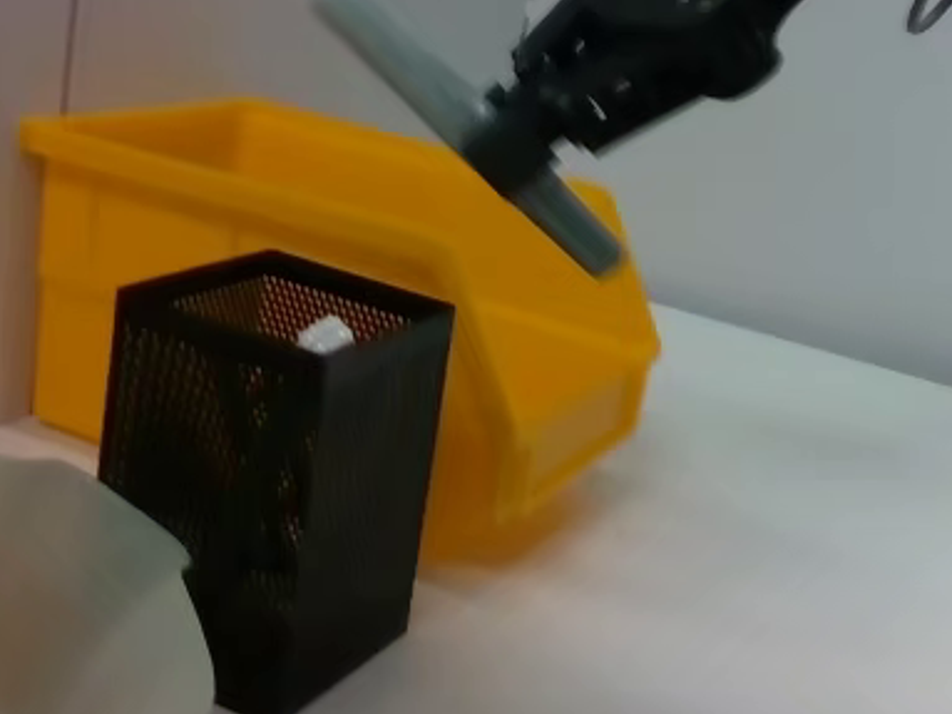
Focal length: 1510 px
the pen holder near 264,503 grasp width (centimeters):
9.7
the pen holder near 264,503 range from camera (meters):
0.412
